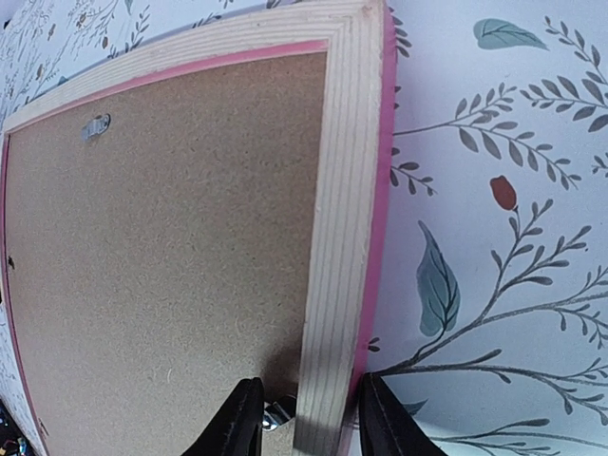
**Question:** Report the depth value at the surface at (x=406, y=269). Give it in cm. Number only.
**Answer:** 8.9

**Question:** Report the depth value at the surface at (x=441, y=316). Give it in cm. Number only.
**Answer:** 8.5

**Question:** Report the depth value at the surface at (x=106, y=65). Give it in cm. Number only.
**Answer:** 12.1

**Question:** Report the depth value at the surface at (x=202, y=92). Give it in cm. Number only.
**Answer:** 10.6

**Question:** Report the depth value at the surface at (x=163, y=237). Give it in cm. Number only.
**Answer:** 11.5

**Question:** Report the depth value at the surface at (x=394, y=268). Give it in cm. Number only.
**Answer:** 9.0

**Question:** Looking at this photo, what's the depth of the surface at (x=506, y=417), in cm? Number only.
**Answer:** 7.6

